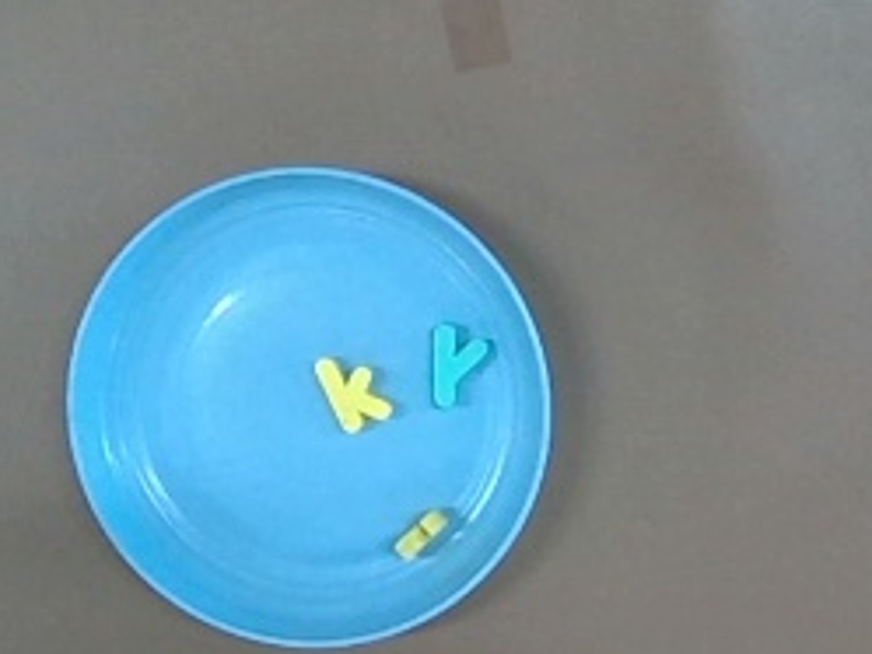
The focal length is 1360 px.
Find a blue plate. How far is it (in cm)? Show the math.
Pixel: (264, 515)
Edges: (68, 407), (548, 407)
Span in the image = 548 − 68 = 480 px
Real span ≈ 19.6 cm
Depth = focal length × real span ÷ span in the image = 1360 × 19.6 ÷ 480 = 55.5 cm
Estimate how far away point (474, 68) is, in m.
0.557
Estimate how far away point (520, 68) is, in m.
0.556
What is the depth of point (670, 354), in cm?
56.9
